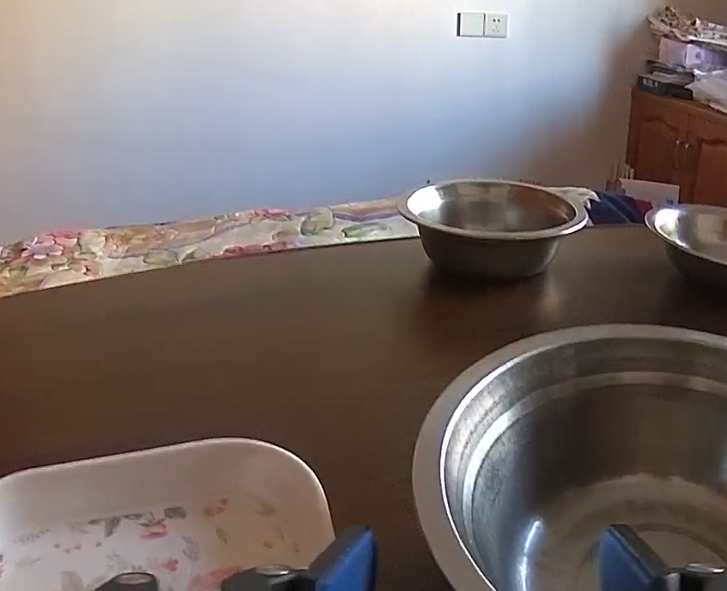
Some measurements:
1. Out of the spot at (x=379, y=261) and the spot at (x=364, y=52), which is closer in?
the spot at (x=379, y=261)
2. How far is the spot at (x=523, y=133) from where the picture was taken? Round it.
approx. 2.1 m
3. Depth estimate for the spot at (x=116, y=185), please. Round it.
approx. 2.0 m
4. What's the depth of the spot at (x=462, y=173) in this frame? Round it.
approx. 2.2 m
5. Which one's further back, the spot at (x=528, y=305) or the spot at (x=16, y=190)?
the spot at (x=16, y=190)
